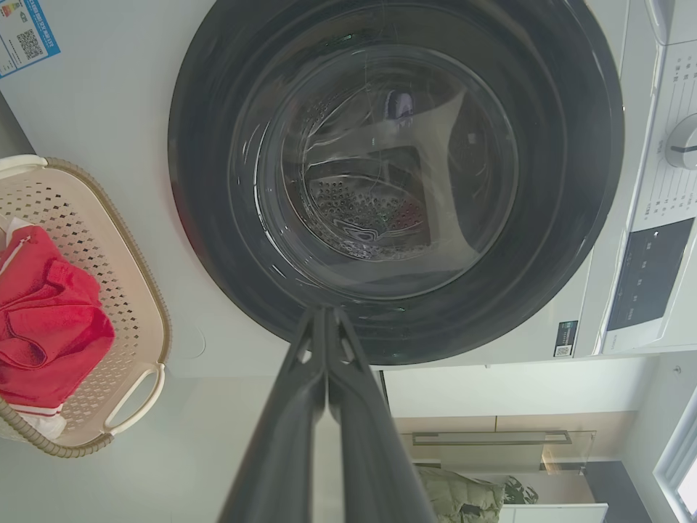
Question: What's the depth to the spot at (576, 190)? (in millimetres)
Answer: The camera is 344 millimetres from the spot at (576, 190).

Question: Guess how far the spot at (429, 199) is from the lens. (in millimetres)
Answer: Close to 404 millimetres.

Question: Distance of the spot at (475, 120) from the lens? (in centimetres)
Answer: Maybe 35.3 centimetres.

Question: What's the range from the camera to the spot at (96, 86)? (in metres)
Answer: Roughly 0.320 metres.

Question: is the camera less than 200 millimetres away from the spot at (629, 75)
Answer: No

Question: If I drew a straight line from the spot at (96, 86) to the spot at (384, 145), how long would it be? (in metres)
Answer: Somewhere around 0.288 metres.

